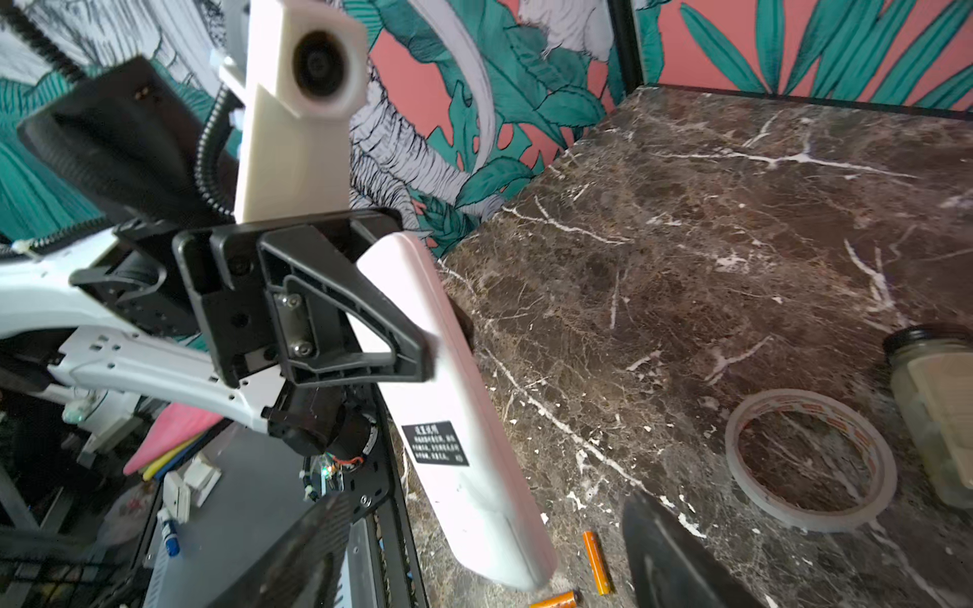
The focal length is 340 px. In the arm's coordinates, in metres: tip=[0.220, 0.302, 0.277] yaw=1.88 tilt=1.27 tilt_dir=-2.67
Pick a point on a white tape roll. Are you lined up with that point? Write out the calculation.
White tape roll: pixel (782, 400)
Where the gripper would land if it went straight down: (528, 541)
Error right in the image ≈ 0.154 m
Error up in the image ≈ 0.113 m
Image right, in the arm's axes = (cos(yaw), sin(yaw)) = (cos(1.88), sin(1.88)) = (-0.304, 0.953)
Image up, in the arm's axes = (-sin(yaw), cos(yaw)) = (-0.953, -0.304)
Move = error right * image right + error up * image up = 0.154 * (-0.304, 0.953) + 0.113 * (-0.953, -0.304) = (-0.155, 0.112) m
Target = tip + move = (0.220, 0.302) + (-0.155, 0.112) = (0.065, 0.414) m
Distance to move = sqrt((-0.155)^2 + 0.112^2) = 0.191 m
Lined up (within 0.02 m)? 0.191 >= 0.02, so no
